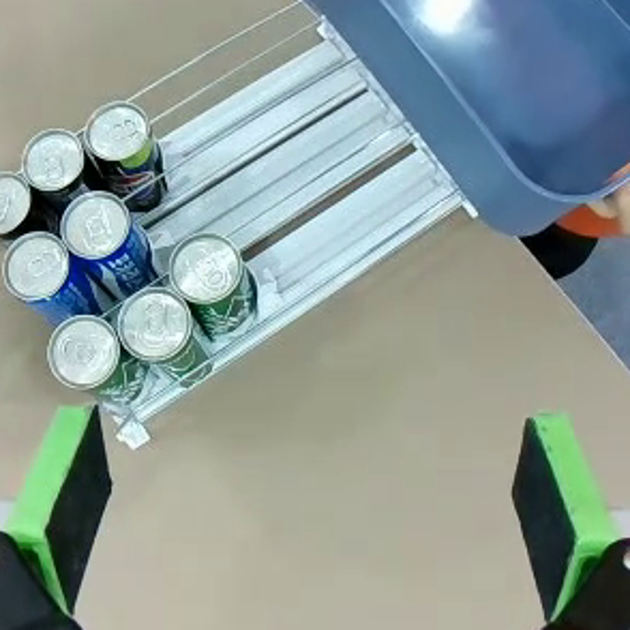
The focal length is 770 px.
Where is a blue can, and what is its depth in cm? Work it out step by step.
Position in the image: (101, 236)
Edges: (83, 262), (137, 223)
Span in the image = sqrt((137 - 83)**2 + (262 - 223)**2) = 67 px
True span ~ 4.8 cm
Distance = focal length * true span / span in the image = 770 * 4.8 / 67 = 55.2 cm
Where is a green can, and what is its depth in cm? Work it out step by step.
Position in the image: (159, 335)
Edges: (132, 354), (193, 324)
Span in the image = sqrt((193 - 132)**2 + (354 - 324)**2) = 68 px
True span ~ 4.7 cm
Distance = focal length * true span / span in the image = 770 * 4.7 / 68 = 53.2 cm
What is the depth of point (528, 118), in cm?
51.2
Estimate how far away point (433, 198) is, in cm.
69.0
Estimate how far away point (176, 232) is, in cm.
68.4
